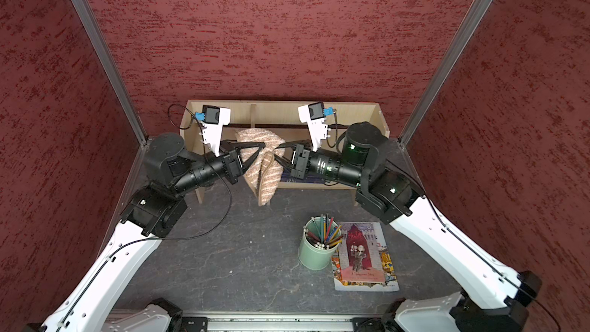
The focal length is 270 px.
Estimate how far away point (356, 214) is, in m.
0.999
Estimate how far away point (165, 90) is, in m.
1.077
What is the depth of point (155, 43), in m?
0.928
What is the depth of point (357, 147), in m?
0.445
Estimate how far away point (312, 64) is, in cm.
98.5
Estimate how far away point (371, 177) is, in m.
0.469
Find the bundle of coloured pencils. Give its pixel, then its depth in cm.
(324, 236), 82.5 cm
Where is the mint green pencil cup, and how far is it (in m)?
(320, 236), 0.829 m
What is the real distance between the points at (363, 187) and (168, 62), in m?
0.831
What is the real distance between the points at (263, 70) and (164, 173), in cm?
69.0
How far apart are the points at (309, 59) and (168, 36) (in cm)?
48.9
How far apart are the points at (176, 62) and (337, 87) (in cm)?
61.1
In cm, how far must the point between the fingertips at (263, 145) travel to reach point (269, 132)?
3.0
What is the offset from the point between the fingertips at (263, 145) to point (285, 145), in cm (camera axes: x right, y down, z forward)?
4.6, 0.1, -2.1
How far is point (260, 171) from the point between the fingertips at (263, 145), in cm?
5.6
